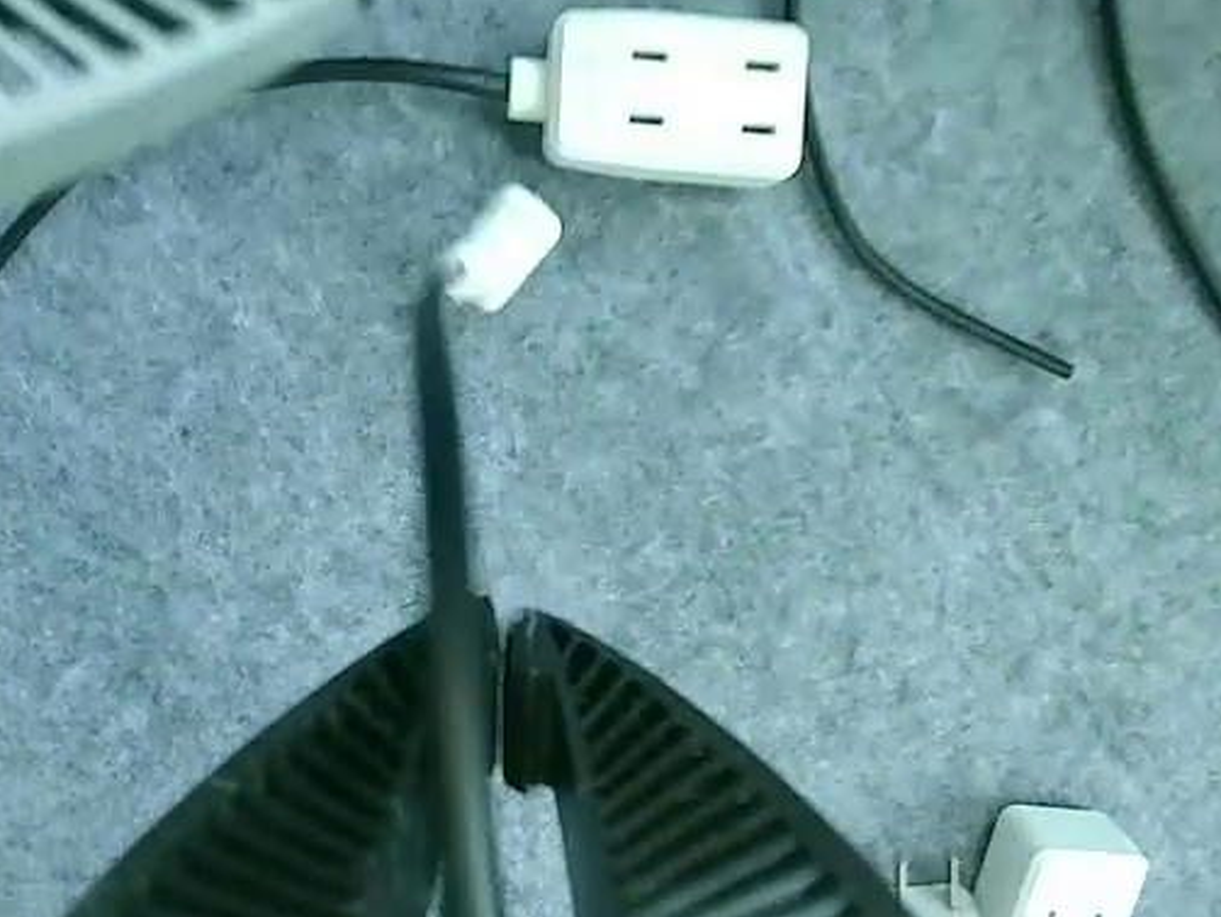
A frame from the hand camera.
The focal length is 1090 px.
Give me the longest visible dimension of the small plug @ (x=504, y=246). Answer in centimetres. ~2.7 cm.
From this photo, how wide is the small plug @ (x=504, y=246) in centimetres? ~1.5 cm.
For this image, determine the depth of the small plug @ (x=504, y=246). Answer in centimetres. ~21.7 cm.
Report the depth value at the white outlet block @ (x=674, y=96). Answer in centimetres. ~20.7 cm.
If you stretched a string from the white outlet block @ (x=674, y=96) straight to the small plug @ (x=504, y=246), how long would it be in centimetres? ~4.4 cm.
